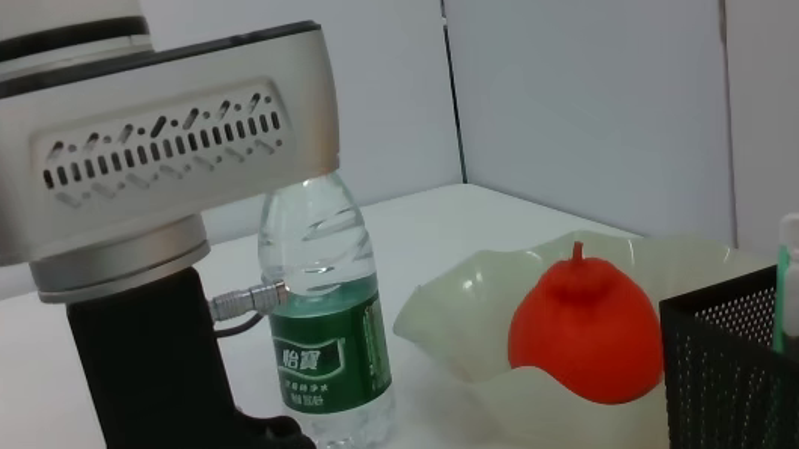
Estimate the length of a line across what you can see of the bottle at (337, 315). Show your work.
Physical span ~ 5.7 cm
Opposite edges: (271, 325), (381, 309)
Span in pixels = sqrt((381 - 271)**2 + (325 - 309)**2) = 111 px
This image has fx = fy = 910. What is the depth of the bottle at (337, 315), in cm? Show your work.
Depth = focal length * physical span / span in pixels = 910 * 5.7 / 111 = 46.7 cm
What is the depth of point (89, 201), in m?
0.260
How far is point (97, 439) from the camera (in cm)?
53.8
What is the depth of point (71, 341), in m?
0.697
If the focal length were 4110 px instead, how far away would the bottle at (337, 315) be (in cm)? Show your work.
Depth = focal length * physical span / span in pixels = 4110 * 5.7 / 111 = 211.1 cm
